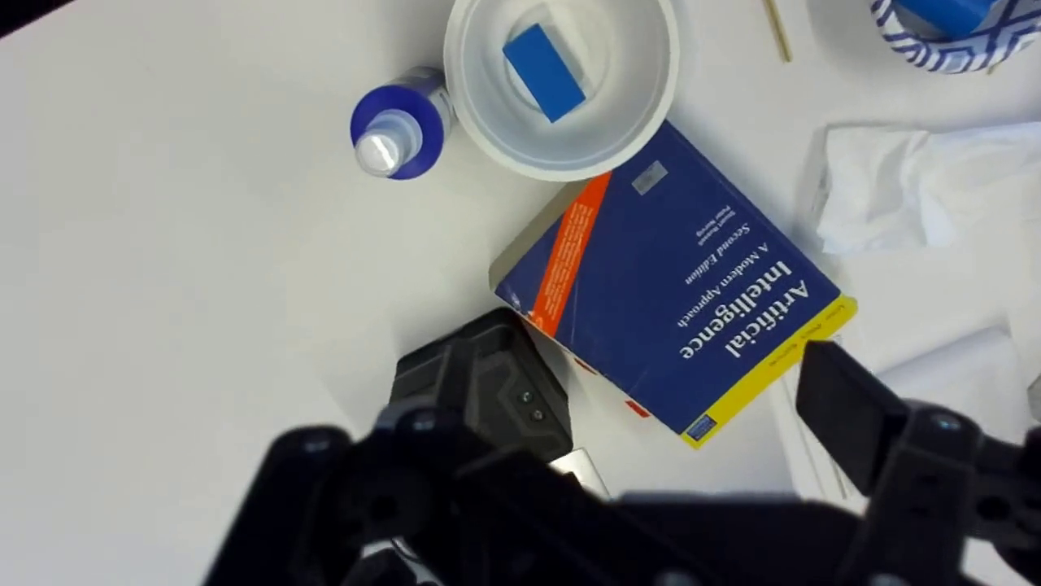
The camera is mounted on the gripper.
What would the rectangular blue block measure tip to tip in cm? approx. 6.4 centimetres
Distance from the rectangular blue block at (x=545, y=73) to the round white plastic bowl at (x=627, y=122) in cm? approx. 6.9 centimetres
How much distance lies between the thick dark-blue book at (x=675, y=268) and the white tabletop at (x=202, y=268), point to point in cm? approx. 40.2 centimetres
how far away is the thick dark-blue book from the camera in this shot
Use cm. approx. 48.2 centimetres
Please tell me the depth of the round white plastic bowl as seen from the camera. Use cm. approx. 43.6 centimetres
